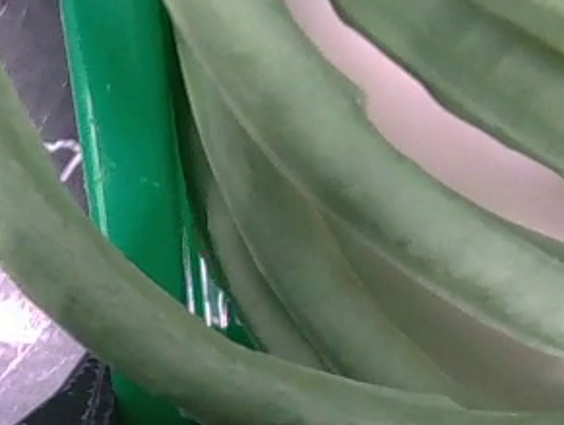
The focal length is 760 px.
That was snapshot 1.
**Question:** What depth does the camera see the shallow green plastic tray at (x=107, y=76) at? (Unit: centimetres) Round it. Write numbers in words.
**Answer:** Eleven centimetres

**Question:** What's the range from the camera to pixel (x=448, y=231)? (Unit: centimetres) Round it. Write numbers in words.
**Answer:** Eight centimetres

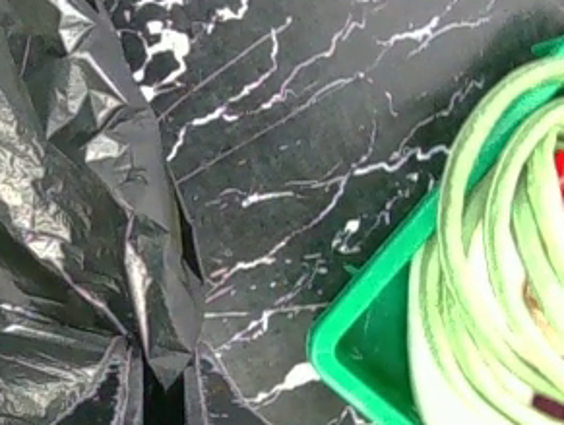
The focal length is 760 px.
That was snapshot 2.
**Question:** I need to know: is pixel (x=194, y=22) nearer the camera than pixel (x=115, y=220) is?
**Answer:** No

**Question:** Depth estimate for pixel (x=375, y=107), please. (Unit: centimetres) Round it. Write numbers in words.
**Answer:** Forty-two centimetres

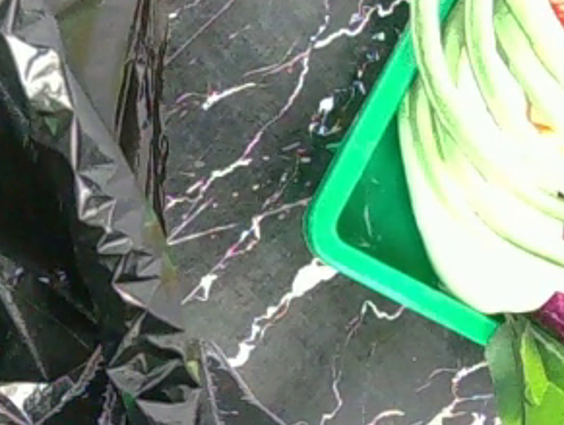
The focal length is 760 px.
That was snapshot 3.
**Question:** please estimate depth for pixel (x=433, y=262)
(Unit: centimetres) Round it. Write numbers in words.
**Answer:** Thirty-five centimetres

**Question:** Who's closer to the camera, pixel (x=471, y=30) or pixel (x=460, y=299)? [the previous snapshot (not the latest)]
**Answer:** Pixel (x=460, y=299)

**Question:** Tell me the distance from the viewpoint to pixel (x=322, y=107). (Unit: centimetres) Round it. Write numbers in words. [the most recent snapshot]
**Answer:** Thirty-eight centimetres

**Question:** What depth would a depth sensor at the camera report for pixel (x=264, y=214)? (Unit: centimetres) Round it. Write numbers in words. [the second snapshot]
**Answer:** Forty-one centimetres

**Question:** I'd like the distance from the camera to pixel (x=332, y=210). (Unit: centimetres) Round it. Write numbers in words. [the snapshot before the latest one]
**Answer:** Forty-two centimetres

